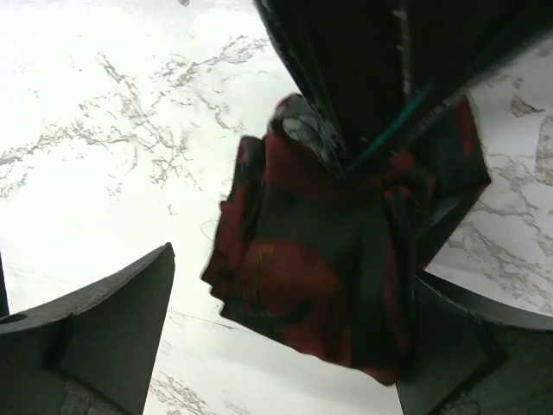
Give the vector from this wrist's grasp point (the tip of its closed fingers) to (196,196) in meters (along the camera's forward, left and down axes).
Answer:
(0.028, 0.039, -0.027)

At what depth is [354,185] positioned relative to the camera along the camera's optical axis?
0.11m

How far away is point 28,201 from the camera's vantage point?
0.696 feet

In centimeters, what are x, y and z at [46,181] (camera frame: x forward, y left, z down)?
(20.4, 13.9, -1.6)

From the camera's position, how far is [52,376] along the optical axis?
6.7 cm

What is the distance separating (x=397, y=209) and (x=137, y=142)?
0.446ft

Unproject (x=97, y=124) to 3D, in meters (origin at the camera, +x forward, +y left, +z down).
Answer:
(0.183, 0.097, -0.046)

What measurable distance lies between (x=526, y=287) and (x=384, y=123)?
10.5 cm

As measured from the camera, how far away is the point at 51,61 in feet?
0.60

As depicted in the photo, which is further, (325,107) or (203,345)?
(203,345)

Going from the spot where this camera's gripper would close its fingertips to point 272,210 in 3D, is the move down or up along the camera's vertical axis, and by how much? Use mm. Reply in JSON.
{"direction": "up", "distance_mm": 20}

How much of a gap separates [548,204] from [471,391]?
98 millimetres

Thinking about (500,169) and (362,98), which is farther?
(500,169)

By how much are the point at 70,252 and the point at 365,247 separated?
0.622 feet

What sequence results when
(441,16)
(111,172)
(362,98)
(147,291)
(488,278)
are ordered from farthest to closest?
(111,172)
(488,278)
(147,291)
(362,98)
(441,16)

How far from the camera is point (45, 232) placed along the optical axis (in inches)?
8.44

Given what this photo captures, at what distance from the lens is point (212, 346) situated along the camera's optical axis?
0.20 meters

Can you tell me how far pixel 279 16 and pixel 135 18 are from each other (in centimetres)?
13.0

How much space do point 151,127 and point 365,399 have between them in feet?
0.60

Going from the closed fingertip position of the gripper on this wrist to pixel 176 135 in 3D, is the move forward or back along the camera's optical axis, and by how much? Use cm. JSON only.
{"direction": "forward", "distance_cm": 2.2}

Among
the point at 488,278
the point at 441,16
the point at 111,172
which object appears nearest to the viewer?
the point at 441,16

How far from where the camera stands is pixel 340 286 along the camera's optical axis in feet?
0.35

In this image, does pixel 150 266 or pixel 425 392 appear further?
pixel 150 266

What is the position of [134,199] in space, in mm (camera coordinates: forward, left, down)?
(188, 79, -5)

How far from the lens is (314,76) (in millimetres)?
83

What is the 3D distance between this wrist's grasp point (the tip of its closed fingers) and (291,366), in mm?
77

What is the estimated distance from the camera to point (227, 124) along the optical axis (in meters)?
0.16
